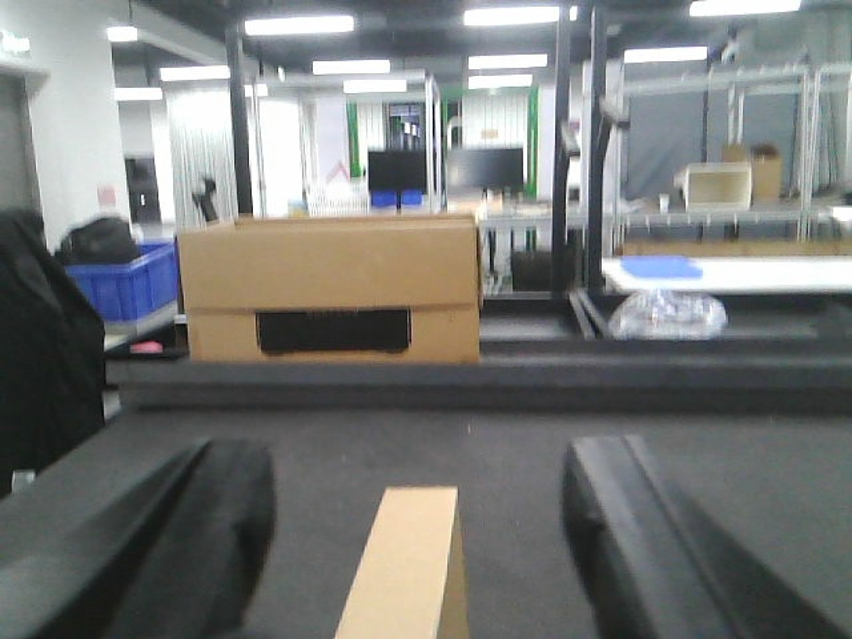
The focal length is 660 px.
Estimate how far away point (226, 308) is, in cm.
102.2
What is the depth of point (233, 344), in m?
1.041
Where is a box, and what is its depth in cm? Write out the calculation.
Position in the image: (353, 289)
Endpoints: (184, 289), (478, 289)
Size in pixels = 478 - 184 = 294 px
Real size ≈ 44.9 cm
Distance = focal length * real size / size in pixels = 660 * 44.9 / 294 = 100.8 cm
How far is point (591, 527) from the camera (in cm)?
8.3
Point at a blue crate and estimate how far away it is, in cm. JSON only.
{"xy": [125, 292], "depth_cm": 166.8}
